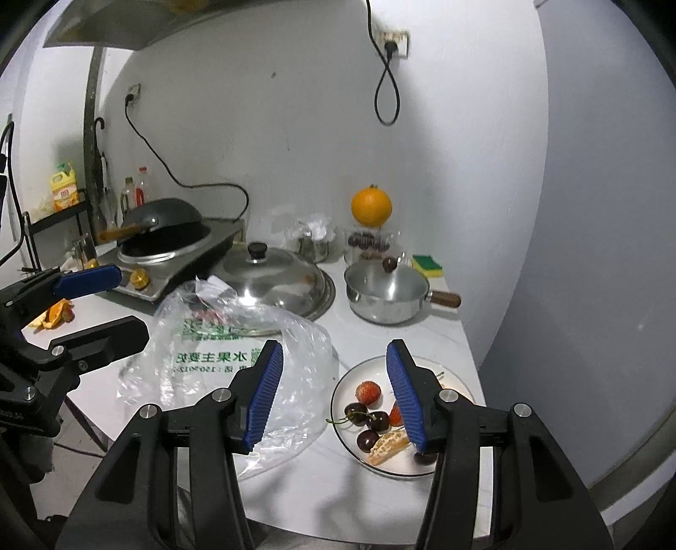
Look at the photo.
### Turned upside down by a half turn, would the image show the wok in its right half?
yes

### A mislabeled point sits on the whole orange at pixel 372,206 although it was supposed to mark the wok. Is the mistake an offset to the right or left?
right

